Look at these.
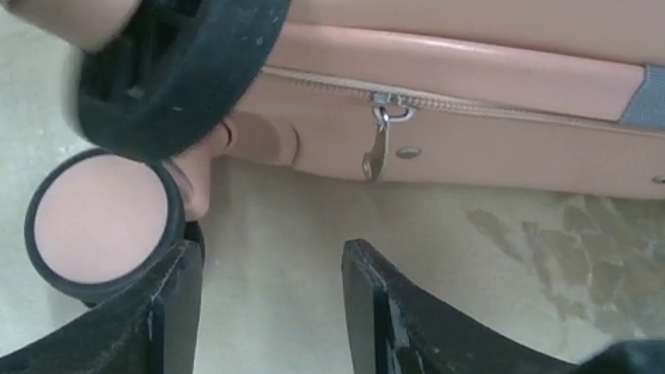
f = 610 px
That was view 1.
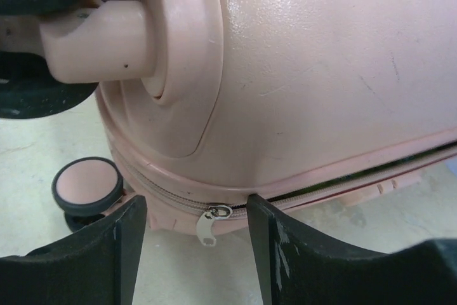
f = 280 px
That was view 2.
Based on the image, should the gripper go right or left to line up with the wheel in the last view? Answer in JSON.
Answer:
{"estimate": "left"}
